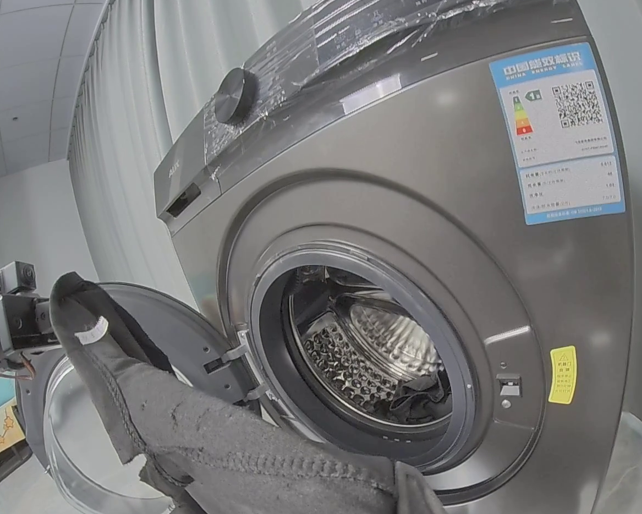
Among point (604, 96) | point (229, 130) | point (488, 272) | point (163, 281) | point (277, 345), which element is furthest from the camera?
point (163, 281)

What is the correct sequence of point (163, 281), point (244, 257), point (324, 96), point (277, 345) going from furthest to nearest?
point (163, 281) → point (277, 345) → point (244, 257) → point (324, 96)

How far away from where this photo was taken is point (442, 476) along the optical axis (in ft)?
0.866

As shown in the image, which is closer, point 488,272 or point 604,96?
point 604,96

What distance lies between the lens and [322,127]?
0.802 ft

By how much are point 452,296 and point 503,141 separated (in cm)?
12.7

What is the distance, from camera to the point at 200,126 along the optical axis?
14.36 inches

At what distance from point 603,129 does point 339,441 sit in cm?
47.9

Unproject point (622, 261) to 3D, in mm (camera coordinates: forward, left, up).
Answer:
(121, -190, 8)

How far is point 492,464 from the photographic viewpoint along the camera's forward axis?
214 mm

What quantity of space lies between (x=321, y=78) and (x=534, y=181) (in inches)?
7.18

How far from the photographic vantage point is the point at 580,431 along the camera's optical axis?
148 millimetres

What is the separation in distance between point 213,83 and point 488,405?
1224 millimetres

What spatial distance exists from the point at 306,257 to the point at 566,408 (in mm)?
286

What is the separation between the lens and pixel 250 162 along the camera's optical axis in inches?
12.25

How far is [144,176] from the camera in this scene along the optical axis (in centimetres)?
149.5

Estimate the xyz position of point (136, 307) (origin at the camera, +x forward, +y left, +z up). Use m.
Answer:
(0.399, 0.281, -0.063)

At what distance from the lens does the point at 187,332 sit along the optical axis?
0.414m

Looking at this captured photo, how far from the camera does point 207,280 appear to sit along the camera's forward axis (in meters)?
0.459

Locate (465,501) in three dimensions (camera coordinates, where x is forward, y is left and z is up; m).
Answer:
(0.241, -0.171, -0.304)

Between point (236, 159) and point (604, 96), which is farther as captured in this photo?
point (236, 159)

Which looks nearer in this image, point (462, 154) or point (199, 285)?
point (462, 154)

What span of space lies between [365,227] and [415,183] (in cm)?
6.4
